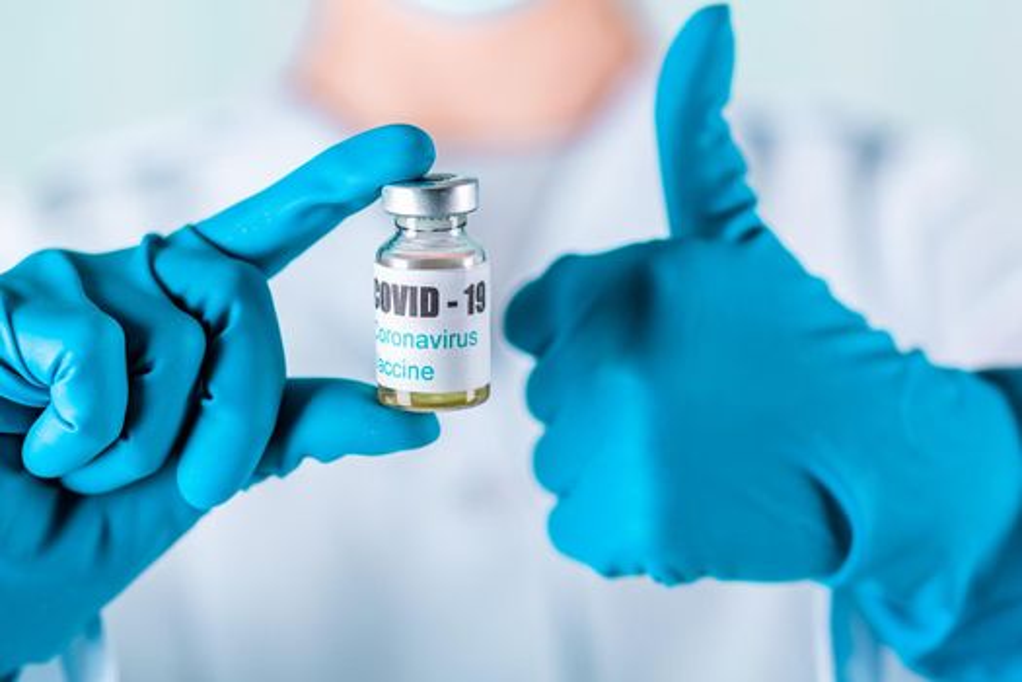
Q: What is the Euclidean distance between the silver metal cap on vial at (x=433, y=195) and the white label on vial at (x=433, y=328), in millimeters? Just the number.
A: 29
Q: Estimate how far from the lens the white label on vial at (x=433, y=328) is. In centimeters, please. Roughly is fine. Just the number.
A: 45
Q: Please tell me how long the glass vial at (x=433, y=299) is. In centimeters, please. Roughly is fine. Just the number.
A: 5
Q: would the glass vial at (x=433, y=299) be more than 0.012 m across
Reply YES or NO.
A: YES.
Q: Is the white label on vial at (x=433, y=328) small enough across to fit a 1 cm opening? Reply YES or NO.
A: NO.
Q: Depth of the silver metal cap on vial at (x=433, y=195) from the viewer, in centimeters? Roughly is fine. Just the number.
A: 44
